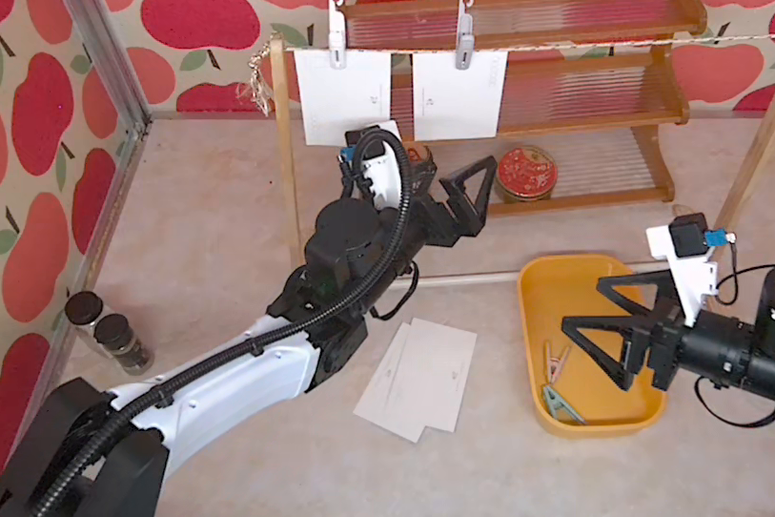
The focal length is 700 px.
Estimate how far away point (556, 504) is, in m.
0.831
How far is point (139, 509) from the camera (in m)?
0.439
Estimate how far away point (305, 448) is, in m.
0.871
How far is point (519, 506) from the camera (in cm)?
82.7
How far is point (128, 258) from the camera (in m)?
1.070
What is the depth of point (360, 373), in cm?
93.3
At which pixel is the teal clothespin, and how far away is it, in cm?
(554, 403), 88.7 cm
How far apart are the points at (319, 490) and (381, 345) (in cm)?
19.7
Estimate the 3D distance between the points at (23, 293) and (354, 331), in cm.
51.1
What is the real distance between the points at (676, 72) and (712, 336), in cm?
56.3
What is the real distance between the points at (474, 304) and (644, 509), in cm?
33.7
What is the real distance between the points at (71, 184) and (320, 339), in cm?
65.3
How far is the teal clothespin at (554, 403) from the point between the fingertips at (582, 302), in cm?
26.0
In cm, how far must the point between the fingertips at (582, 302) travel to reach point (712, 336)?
12.6
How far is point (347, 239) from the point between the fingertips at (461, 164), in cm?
21.7
